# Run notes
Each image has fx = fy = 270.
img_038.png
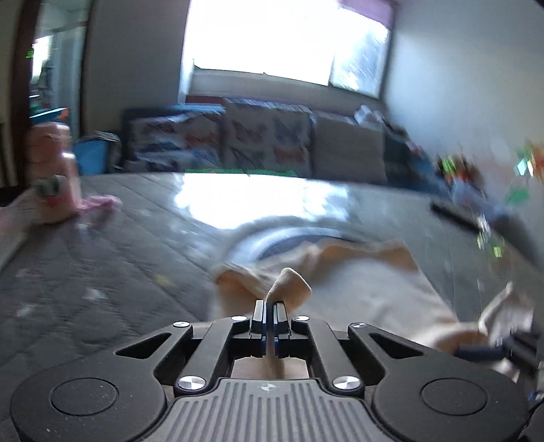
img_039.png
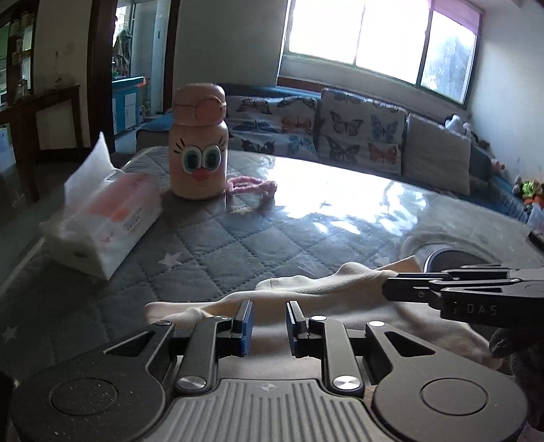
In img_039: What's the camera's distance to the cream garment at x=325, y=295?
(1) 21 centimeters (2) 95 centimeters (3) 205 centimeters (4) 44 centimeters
1
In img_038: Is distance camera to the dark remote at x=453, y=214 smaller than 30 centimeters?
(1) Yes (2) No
2
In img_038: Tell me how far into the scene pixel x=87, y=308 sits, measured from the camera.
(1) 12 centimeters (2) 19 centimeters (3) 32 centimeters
2
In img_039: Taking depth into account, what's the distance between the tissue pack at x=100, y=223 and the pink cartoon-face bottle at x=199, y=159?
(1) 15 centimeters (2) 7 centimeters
1
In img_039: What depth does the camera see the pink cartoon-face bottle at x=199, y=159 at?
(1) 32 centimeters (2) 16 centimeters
1
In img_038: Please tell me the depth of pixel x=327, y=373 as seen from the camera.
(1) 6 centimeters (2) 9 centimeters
1
